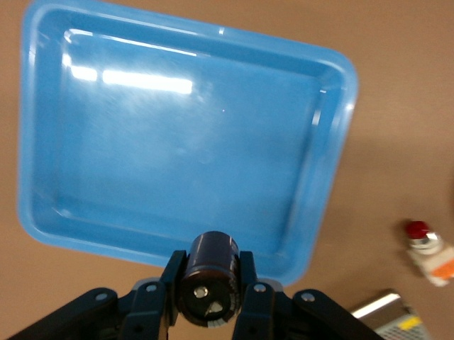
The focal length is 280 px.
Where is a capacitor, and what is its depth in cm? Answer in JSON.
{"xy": [210, 278], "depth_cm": 12.3}
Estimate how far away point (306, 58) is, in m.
0.268
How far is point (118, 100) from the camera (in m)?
0.304
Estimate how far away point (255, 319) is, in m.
0.090
